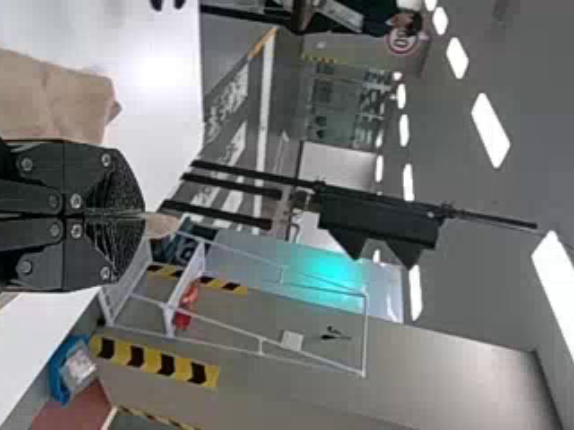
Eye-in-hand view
Question: Tell me how far into the scene the towel at pixel 40,95 sits, measured from the camera. Give it in cm.
Answer: Around 48 centimeters.

Question: Distance, the towel at pixel 40,95 to pixel 478,111 (cm)?
Answer: Around 431 centimeters.

Question: Is pixel 426,171 at less than 300 centimeters from the camera?
Answer: No.

Question: I need the actual distance from pixel 329,131 to pixel 426,171, not the on-screen one. Give it in cm.
Answer: Around 320 centimeters.

